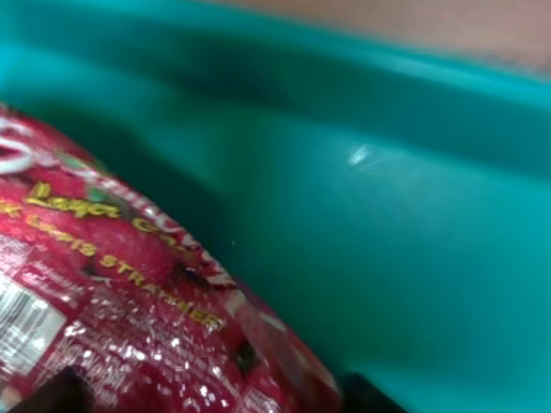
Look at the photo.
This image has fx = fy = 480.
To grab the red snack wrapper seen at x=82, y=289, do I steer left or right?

left

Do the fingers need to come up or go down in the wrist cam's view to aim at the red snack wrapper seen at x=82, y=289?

up

